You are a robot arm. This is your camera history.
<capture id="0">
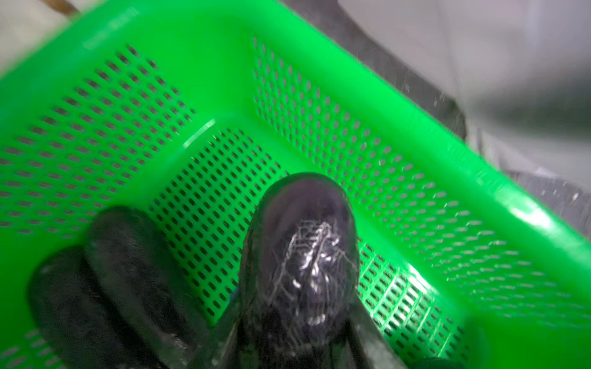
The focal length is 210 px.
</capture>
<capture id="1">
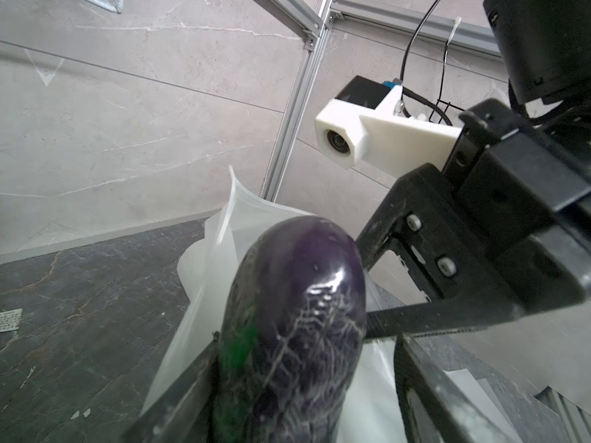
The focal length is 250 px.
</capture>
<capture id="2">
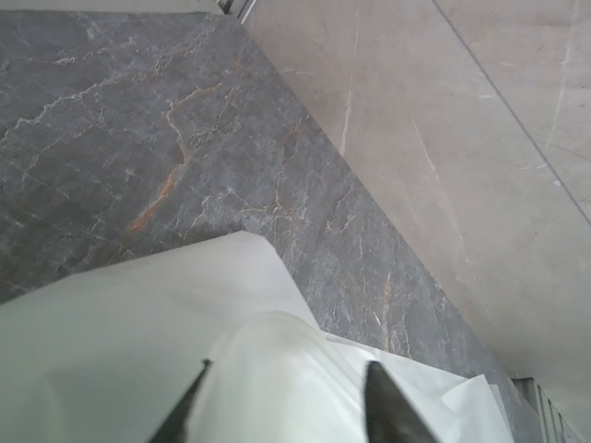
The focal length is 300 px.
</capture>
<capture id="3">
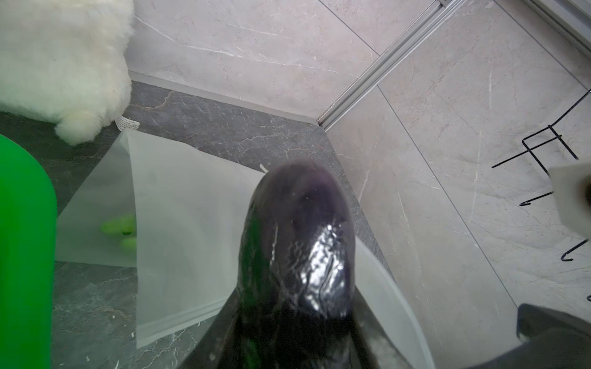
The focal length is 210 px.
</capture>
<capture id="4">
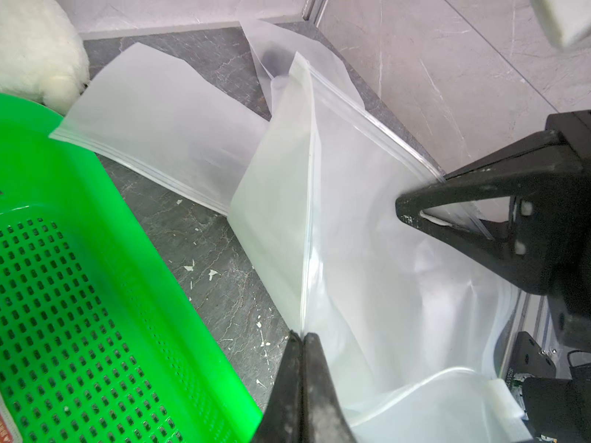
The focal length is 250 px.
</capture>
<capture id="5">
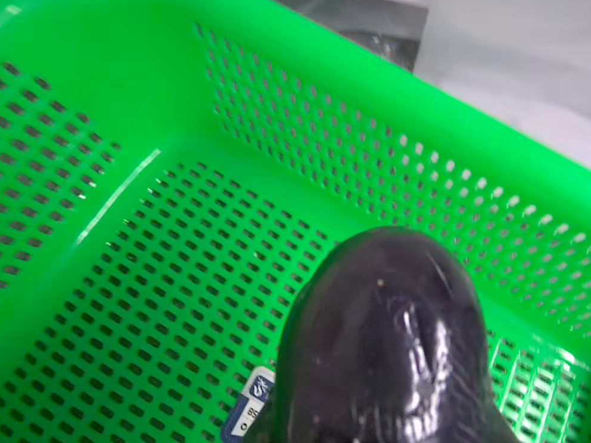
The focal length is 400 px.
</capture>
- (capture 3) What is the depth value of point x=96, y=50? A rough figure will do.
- ~19 cm
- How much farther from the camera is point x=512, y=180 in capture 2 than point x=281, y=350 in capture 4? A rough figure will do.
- 13 cm
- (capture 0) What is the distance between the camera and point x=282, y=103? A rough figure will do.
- ~15 cm
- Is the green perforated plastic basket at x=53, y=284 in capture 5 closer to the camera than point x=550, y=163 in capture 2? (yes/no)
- Yes
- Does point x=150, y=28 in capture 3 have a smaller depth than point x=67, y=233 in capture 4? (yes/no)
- No
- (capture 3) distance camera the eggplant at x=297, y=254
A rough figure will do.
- ~7 cm
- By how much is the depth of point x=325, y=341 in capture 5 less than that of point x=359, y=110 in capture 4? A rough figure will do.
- 6 cm
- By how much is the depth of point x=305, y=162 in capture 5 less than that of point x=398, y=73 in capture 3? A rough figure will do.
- 33 cm
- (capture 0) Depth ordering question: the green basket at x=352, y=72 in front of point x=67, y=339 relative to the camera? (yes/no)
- Yes
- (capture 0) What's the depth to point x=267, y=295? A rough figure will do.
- ~6 cm
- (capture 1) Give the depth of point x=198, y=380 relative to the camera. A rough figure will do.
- ~7 cm
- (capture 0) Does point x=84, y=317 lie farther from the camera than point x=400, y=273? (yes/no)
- No
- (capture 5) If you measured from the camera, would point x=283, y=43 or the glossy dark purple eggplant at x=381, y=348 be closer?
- The glossy dark purple eggplant at x=381, y=348
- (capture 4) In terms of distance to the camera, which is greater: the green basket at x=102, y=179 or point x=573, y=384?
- Point x=573, y=384
